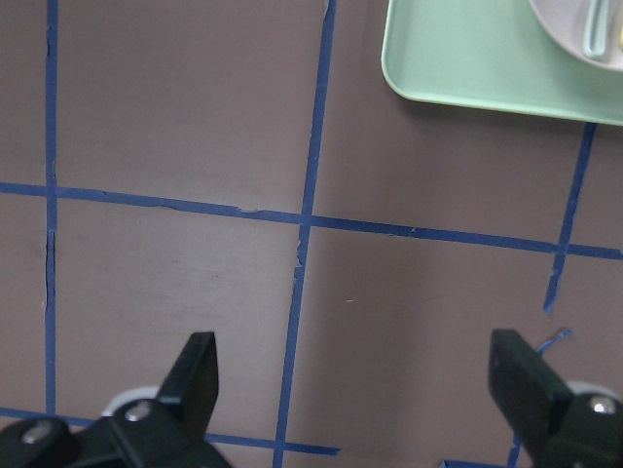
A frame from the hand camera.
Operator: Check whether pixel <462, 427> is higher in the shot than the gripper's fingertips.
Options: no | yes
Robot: no
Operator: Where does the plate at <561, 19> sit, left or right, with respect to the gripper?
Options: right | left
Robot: right
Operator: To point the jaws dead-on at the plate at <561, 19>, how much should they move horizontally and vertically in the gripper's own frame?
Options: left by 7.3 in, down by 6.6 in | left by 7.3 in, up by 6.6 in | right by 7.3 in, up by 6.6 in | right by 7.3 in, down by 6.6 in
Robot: right by 7.3 in, up by 6.6 in
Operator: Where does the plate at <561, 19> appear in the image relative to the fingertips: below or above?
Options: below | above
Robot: above
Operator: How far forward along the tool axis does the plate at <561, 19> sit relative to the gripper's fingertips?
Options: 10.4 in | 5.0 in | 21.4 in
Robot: 10.4 in
